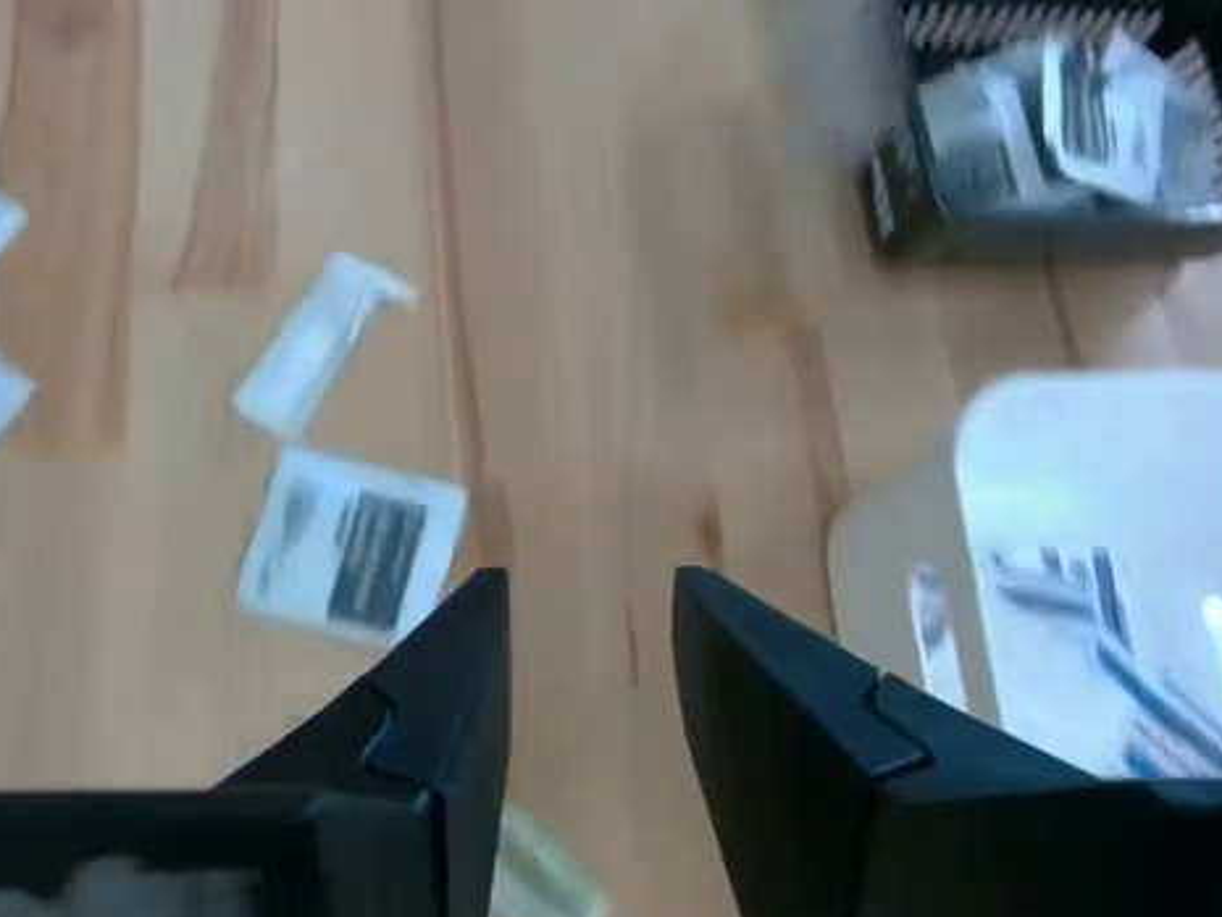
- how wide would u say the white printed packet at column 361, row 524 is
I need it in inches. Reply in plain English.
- The real-world width of the white printed packet at column 361, row 524 is close to 2.2 in.
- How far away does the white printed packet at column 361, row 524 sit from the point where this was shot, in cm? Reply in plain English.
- The estimated depth of the white printed packet at column 361, row 524 from the camera is 24.8 cm.
